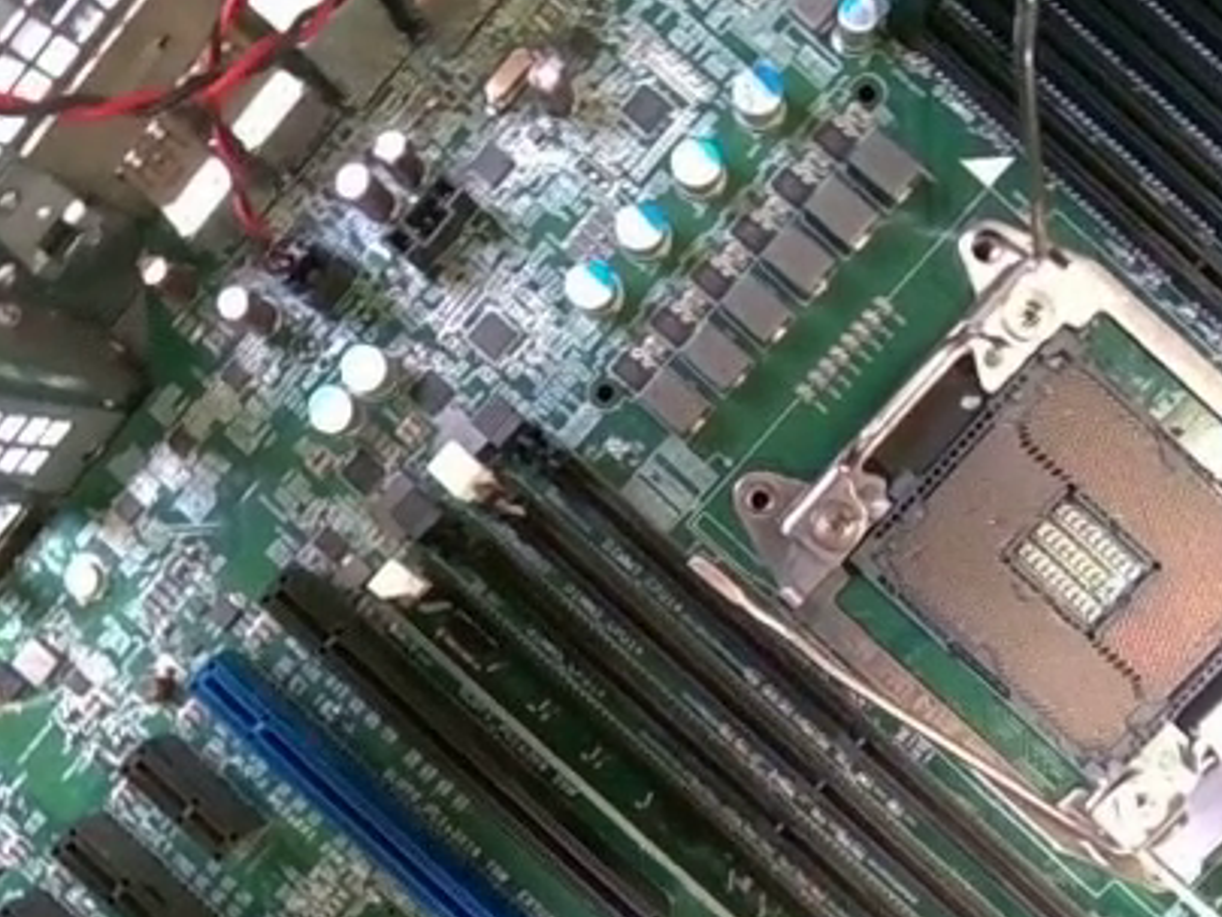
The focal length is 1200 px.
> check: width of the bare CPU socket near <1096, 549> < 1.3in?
no
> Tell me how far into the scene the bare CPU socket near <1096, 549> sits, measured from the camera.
201mm
